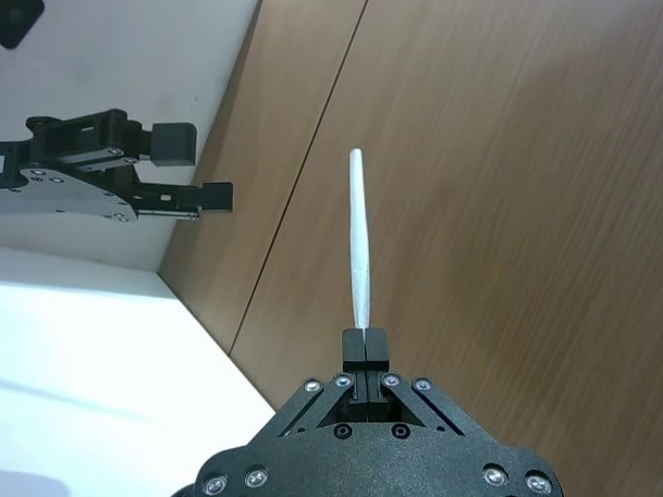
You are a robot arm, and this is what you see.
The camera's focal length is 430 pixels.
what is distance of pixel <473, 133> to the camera 0.467 metres
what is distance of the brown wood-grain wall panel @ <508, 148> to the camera 0.434 metres
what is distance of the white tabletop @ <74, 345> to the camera 0.575 metres
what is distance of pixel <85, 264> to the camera 0.886 metres
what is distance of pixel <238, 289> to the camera 0.749 metres
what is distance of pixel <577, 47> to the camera 0.399 metres
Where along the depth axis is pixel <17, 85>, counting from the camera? 0.731 metres
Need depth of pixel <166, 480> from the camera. 0.406 metres
